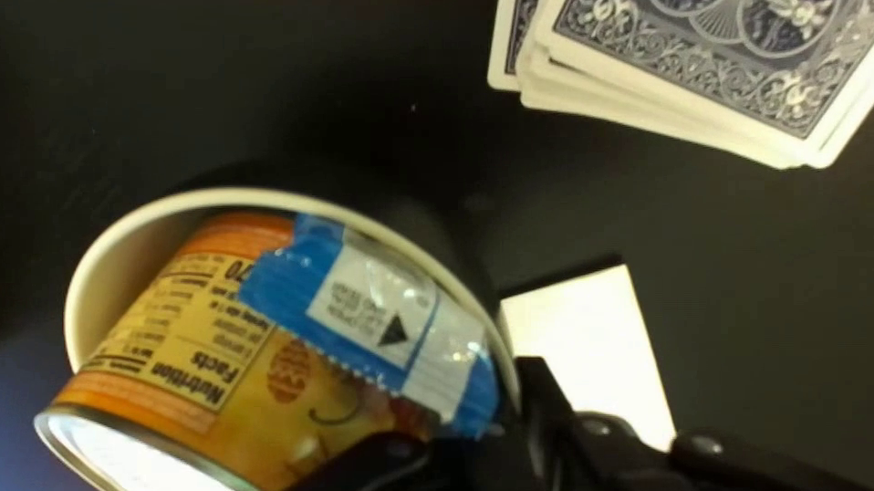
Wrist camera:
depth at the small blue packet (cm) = 13.0
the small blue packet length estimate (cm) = 5.3
